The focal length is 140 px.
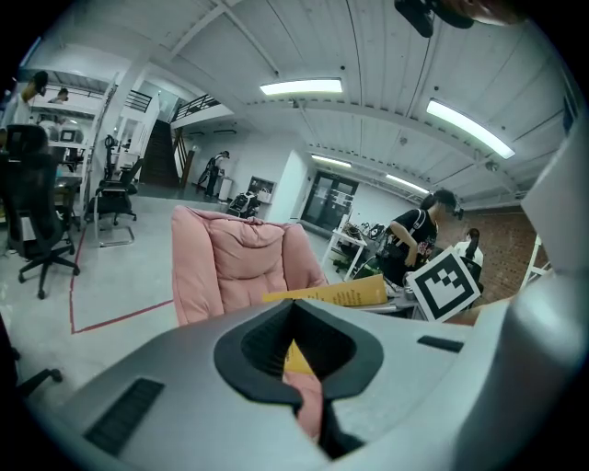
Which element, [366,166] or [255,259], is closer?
[255,259]

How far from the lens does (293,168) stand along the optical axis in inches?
156.16

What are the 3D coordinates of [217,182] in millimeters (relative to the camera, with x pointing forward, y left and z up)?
(4183, 2477, 1657)

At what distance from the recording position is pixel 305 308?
3.51 inches

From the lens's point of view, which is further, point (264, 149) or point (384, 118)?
point (264, 149)

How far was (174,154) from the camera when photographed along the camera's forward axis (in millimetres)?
3472

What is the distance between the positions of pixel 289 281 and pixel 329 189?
4839mm

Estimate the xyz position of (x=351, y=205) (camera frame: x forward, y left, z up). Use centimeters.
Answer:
(475.2, -213.9, 96.0)

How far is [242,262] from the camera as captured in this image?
490mm

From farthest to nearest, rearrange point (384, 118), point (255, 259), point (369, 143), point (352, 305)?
point (369, 143) → point (384, 118) → point (255, 259) → point (352, 305)

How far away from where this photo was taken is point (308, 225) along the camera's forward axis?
5117mm

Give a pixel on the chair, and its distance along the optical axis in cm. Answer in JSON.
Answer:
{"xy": [239, 261], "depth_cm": 48.1}

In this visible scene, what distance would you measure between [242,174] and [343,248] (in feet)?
11.943

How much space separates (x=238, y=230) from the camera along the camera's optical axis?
49.2cm

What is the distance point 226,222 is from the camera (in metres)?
0.470

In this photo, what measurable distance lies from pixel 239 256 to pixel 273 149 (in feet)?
13.309

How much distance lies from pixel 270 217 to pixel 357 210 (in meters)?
3.189

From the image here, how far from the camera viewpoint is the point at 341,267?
289.1cm
